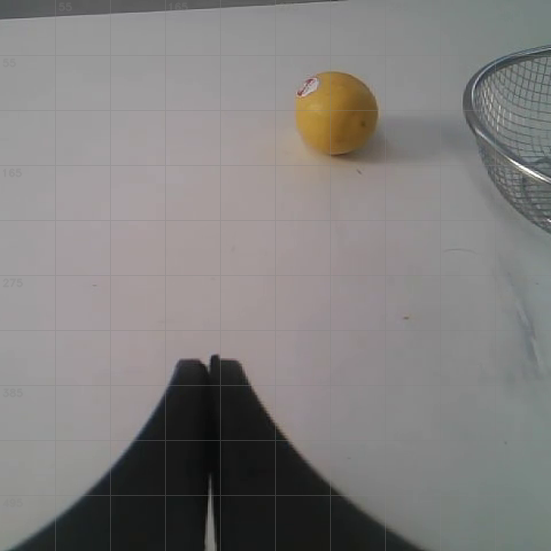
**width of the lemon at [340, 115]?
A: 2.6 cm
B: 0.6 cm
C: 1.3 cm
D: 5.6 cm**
D

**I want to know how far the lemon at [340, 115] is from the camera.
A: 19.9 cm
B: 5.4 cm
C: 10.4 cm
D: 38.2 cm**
D

